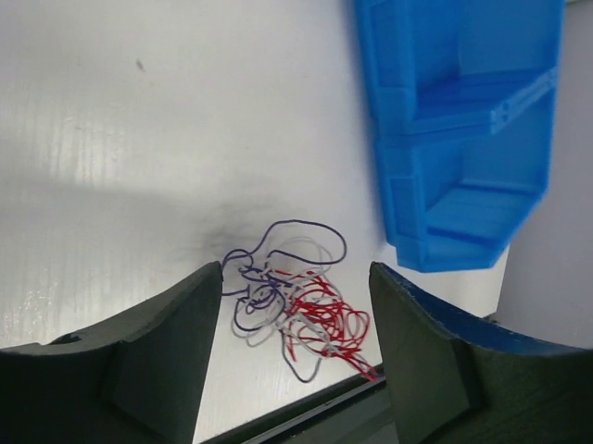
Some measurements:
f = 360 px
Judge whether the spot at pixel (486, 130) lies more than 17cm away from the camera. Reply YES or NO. YES
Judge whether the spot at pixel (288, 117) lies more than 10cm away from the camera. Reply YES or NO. YES
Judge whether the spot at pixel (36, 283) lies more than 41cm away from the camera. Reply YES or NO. NO
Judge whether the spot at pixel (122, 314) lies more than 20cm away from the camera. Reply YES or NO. NO
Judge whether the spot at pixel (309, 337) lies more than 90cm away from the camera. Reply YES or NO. NO
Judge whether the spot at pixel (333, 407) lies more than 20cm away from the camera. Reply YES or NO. YES
